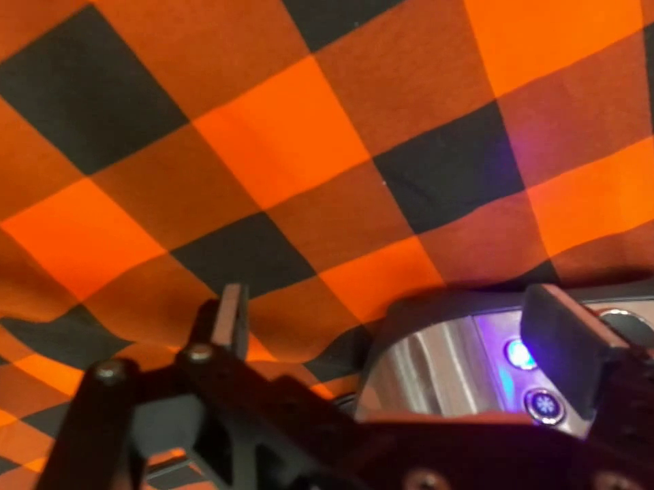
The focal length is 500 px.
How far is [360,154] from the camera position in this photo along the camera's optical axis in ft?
0.503

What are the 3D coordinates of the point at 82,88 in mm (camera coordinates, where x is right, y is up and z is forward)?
(-66, 43, 131)

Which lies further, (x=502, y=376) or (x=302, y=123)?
(x=502, y=376)

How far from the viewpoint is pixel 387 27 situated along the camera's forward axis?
0.129 meters

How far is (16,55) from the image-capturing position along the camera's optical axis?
4.86 inches

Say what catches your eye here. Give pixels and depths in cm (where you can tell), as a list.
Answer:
- toaster (425, 371): 18.4 cm
- snowflake button (544, 406)
- glowing blue button (519, 354): 17.6 cm
- dark round knob (632, 329)

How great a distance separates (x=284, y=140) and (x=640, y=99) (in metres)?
0.103

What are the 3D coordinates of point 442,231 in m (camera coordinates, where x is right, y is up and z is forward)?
(0.040, 0.005, 0.178)

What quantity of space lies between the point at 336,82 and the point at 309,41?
13 mm

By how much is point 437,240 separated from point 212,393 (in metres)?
0.106

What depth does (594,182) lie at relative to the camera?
6.72 inches

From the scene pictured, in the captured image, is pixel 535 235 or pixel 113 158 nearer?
pixel 113 158

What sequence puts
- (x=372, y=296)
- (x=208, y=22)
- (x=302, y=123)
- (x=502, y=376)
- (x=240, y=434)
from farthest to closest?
(x=372, y=296)
(x=502, y=376)
(x=302, y=123)
(x=208, y=22)
(x=240, y=434)

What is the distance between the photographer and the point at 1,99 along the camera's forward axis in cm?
13.1

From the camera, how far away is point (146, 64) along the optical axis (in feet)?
0.422

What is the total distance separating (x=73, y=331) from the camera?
19.4cm

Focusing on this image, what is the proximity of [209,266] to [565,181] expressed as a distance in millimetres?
124

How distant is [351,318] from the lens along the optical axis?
0.679 ft
